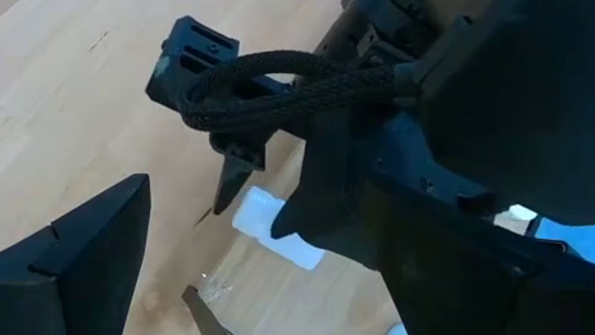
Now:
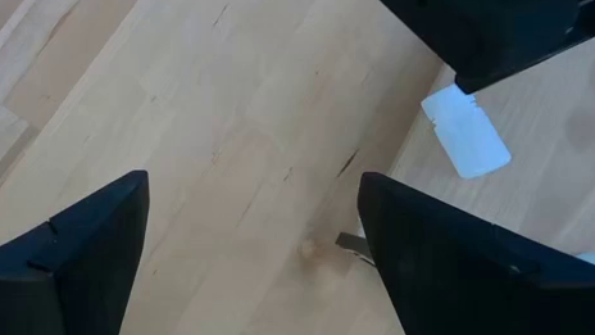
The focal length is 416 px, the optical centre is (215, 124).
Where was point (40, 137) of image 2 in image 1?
out of view
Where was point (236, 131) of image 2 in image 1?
[95, 166]
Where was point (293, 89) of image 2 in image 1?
[163, 129]
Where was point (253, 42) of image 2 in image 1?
[129, 75]
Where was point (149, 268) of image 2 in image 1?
out of view
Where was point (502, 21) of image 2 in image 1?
moved
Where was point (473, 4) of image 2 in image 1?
moved
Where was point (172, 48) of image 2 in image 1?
[40, 66]
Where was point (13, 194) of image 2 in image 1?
out of view
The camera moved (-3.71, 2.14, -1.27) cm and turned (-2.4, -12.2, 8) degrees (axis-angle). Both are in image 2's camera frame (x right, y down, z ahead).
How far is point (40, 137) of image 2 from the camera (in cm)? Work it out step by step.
In image 1: out of view, so can't triangulate
Depth by eye ≈ 36.4 cm
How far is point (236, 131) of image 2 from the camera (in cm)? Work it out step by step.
In image 1: (95, 166)
Lens distortion: small
With the camera's turn undone = (95, 166) rotated by (2.4, 12.2, -8) degrees = (192, 157)
Disparity in x = 192 − 236 = -44 px
Pixels from centre = 192 − 215 = -23 px
Depth = (focal length × move right − pixels from centre × move ahead) ÷ disparity = (416 × (-3.71) − (-23) × (-1.27)) ÷ (-44) = (-1543.36 − 29.21) ÷ (-44) = -1572.57 ÷ (-44) = 35.7 cm
